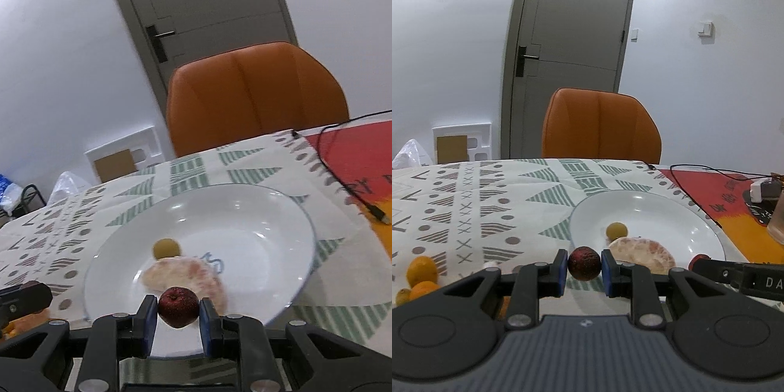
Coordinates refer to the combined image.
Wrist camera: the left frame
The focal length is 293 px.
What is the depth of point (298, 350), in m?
0.073
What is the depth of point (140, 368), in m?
0.209
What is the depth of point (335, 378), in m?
0.055
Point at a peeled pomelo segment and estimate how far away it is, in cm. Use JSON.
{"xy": [188, 276], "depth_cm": 24.4}
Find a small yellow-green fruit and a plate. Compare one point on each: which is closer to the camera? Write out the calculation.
Small yellow-green fruit: pixel (166, 247), depth ≈ 28.5 cm
Plate: pixel (290, 225), depth ≈ 24.0 cm
Depths: 24.0 < 28.5
Closer to the camera: plate
